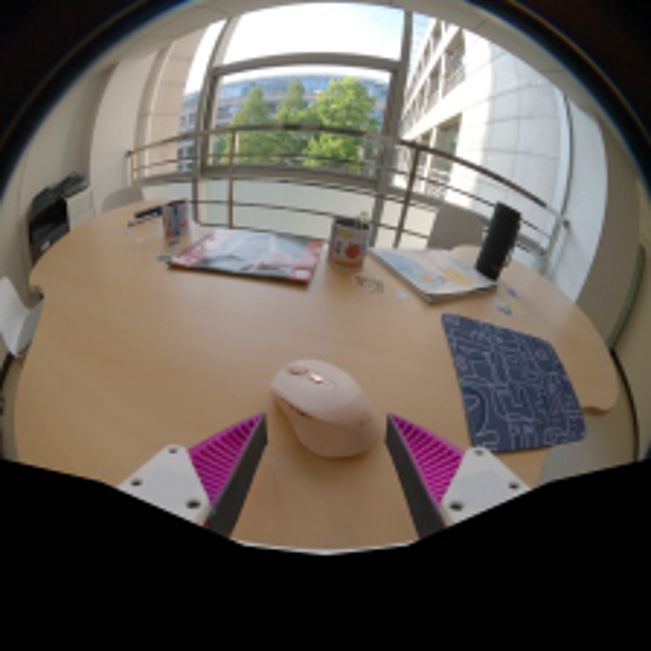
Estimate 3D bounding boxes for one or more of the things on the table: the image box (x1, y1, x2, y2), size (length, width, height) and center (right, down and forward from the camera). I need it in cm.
- beige computer mouse: [270, 360, 384, 456]; [10.0, 6.4, 3.9]; [-0.1, 7.3, 21.4] cm

